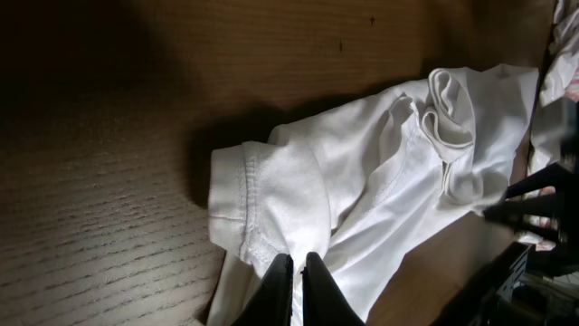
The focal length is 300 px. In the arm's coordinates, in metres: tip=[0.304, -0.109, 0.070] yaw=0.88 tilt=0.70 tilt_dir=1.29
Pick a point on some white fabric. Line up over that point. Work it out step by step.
White fabric: at (368, 173)
Where the gripper would land: (226, 222)
Gap right in the picture: about 0.105 m
Gap up in the picture: about 0.008 m
Picture right, in the arm's axes = (cos(yaw), sin(yaw)) = (cos(0.88), sin(0.88)) = (0.637, 0.771)
Picture up, in the arm's axes = (-sin(yaw), cos(yaw)) = (-0.771, 0.637)
Move = gap right * picture right + gap up * picture up = 0.105 * (0.637, 0.771) + 0.008 * (-0.771, 0.637) = (0.061, 0.086) m
New position = tip + move = (0.304, -0.109) + (0.061, 0.086) = (0.365, -0.023) m
Length of the move = sqrt(0.061^2 + 0.086^2) = 0.105 m
Lined up before the move (within 0.02 m)? 0.105 >= 0.02, so no
